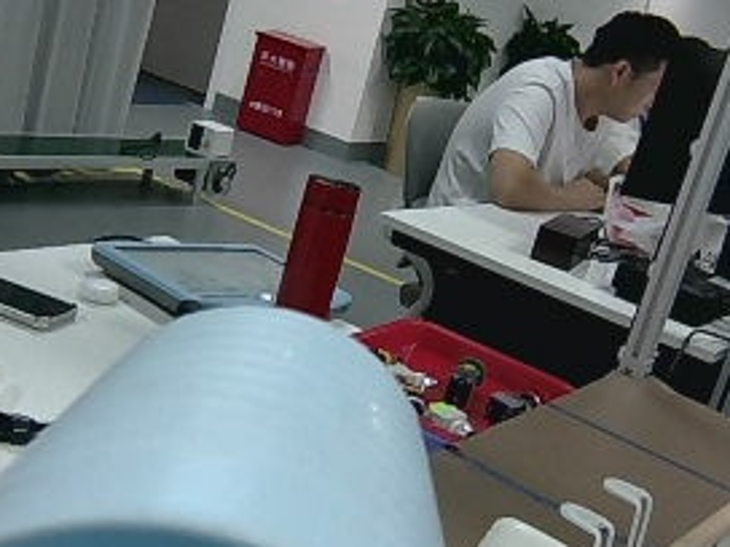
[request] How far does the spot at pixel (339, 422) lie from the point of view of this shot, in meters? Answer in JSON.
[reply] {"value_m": 0.185}
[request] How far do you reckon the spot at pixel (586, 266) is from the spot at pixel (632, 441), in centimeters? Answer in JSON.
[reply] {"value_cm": 101.8}
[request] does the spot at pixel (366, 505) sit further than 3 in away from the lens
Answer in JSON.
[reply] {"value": true}
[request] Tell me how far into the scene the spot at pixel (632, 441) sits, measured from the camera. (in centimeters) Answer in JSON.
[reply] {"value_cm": 130.9}
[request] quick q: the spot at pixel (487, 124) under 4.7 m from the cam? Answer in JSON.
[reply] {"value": true}
